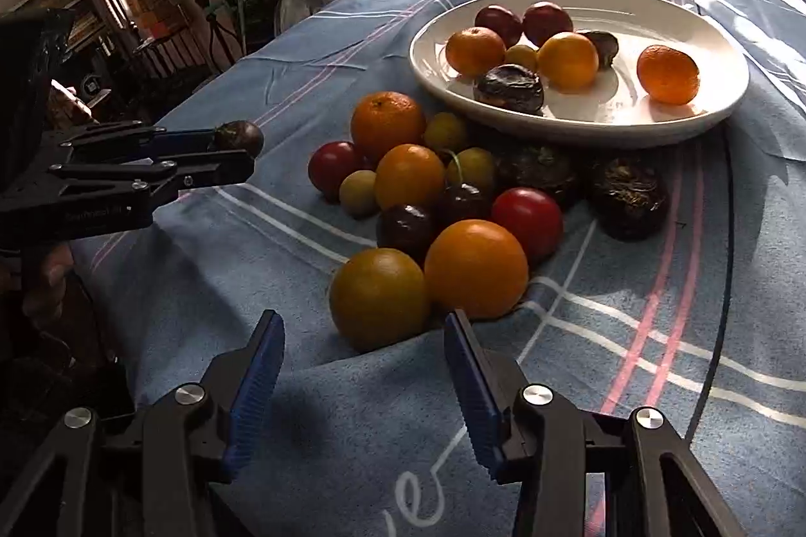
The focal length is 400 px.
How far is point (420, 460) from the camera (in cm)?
10.6
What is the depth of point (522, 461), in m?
0.06
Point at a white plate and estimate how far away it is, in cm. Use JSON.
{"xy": [614, 113], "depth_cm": 19.8}
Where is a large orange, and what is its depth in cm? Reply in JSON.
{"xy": [386, 119], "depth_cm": 21.5}
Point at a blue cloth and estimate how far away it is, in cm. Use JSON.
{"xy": [364, 487], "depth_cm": 10.2}
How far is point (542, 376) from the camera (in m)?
0.12
